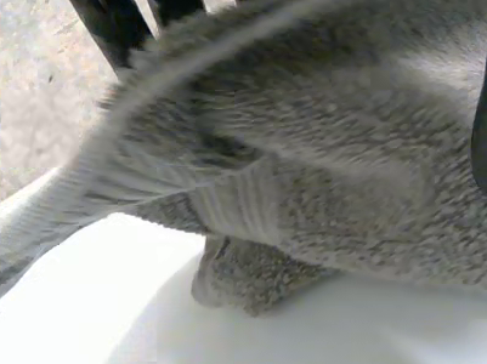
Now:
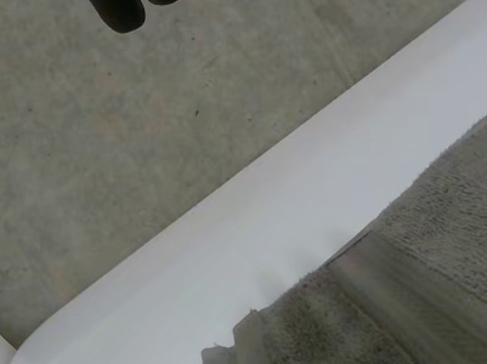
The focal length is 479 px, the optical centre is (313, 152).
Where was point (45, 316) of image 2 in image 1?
out of view
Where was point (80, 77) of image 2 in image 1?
out of view
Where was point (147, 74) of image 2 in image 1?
out of view
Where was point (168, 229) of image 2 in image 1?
[14, 197]
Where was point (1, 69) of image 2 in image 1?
out of view
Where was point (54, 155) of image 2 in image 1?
out of view
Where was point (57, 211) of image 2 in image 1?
out of view
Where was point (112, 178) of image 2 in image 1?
out of view
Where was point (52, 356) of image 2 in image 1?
out of view
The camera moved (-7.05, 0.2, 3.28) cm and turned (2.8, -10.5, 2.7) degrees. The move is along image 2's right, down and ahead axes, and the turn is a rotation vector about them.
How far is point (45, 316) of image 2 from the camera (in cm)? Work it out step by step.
Match in image 1: out of view, so can't triangulate
Depth ≈ 60.4 cm
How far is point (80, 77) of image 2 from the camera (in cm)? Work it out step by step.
Match in image 1: out of view, so can't triangulate
Depth ≈ 58.8 cm
